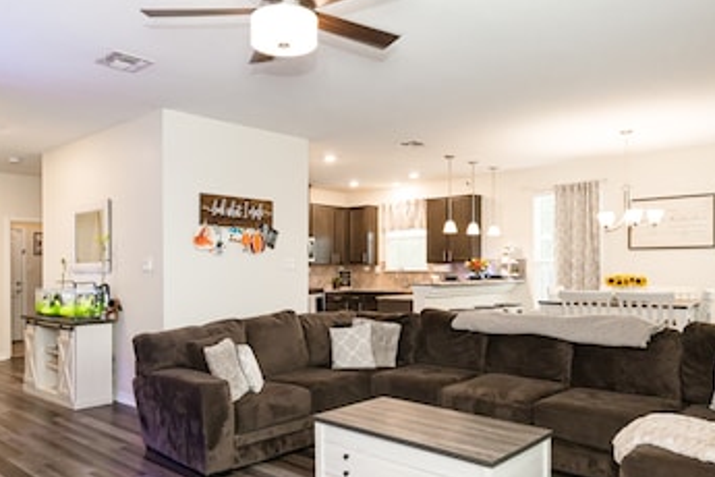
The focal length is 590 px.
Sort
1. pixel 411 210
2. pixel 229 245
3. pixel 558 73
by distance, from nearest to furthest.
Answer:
pixel 558 73
pixel 229 245
pixel 411 210

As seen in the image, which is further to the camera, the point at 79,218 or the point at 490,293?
the point at 490,293

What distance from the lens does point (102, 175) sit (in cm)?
571

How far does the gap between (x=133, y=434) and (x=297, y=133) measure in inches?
131

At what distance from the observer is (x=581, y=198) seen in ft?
26.2

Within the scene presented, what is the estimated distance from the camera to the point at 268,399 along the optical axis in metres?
3.86

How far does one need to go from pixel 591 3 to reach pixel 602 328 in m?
2.07

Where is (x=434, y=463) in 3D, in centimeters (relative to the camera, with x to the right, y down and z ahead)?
(37, 112, 291)

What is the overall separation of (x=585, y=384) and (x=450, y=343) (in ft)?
3.55

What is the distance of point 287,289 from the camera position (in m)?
6.14

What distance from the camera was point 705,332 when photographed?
3839 millimetres

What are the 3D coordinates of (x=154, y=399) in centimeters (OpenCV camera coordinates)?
(-140, 110, 387)

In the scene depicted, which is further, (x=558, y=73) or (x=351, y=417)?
(x=558, y=73)

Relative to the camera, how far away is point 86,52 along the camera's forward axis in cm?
367

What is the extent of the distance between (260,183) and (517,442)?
3765 millimetres

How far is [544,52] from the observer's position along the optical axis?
401 centimetres

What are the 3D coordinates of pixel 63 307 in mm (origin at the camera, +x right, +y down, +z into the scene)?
(-2949, 697, 5634)

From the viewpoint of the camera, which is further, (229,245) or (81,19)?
(229,245)

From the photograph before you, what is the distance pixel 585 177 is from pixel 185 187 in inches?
209

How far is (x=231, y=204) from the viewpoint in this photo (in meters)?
5.54

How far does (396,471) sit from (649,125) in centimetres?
464

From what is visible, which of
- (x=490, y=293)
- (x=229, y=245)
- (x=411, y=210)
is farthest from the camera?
(x=411, y=210)

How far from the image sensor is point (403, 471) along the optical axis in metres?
3.03
